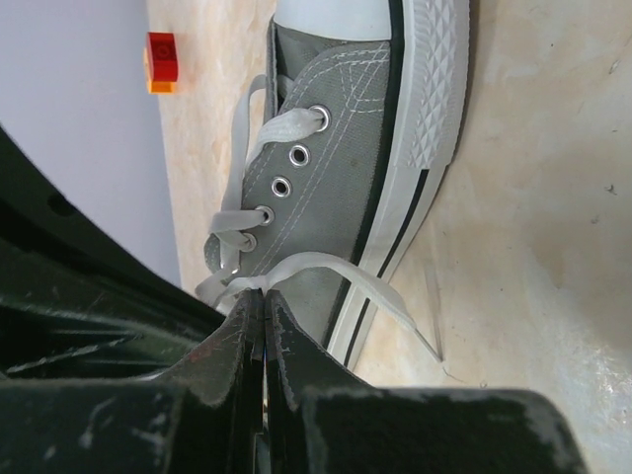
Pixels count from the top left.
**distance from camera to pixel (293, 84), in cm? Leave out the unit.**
14.8

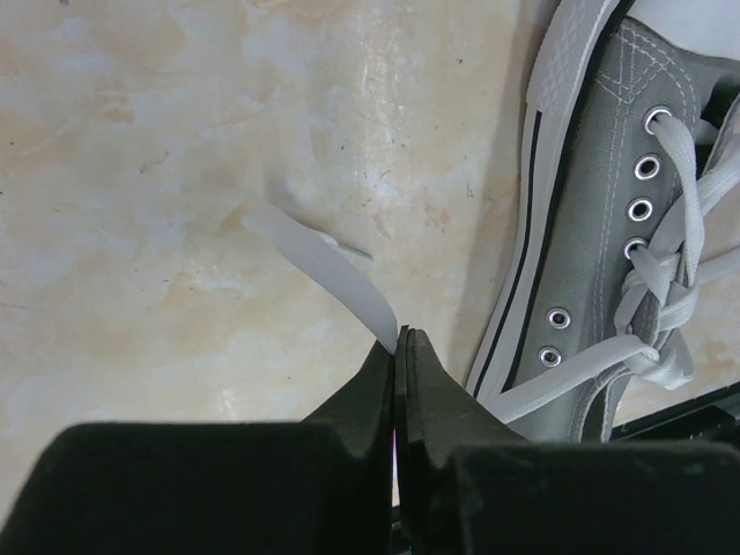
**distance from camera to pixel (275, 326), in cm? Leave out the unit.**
19.7

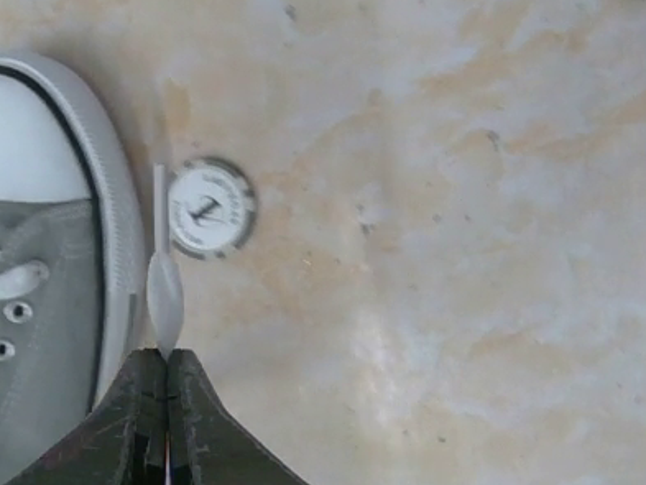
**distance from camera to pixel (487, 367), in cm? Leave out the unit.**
26.3

